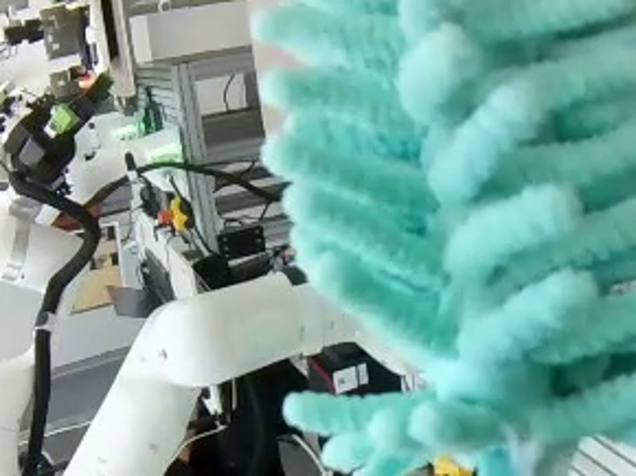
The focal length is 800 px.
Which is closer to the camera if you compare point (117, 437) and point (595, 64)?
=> point (595, 64)
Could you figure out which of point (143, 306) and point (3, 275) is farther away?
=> point (143, 306)
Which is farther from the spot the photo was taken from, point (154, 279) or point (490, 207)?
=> point (154, 279)
